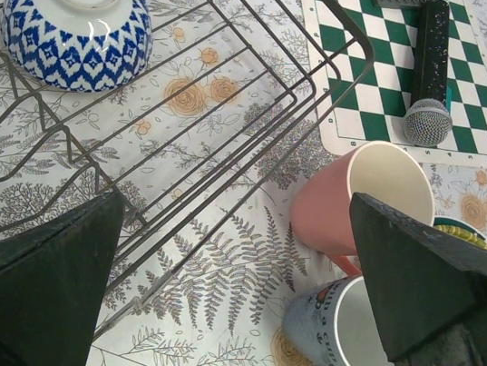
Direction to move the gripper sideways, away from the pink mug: left.
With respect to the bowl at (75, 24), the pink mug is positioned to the right in the frame.
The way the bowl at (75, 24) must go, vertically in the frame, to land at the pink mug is down.
